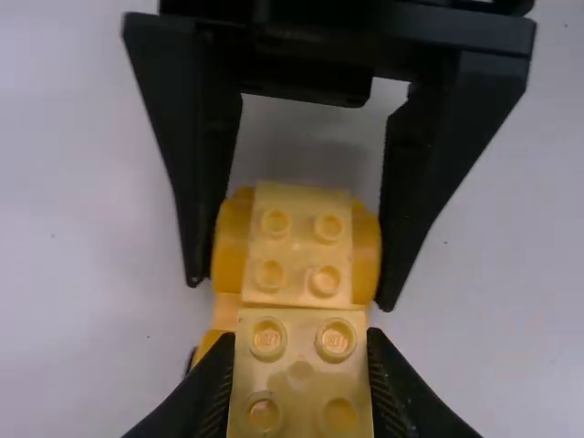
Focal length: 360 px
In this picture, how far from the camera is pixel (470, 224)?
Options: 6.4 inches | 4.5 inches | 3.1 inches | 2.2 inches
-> 6.4 inches
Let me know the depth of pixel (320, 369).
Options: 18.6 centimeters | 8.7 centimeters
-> 8.7 centimeters
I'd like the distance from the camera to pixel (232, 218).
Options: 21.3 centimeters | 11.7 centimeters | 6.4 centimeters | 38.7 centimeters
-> 11.7 centimeters
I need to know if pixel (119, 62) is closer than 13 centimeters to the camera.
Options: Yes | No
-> No
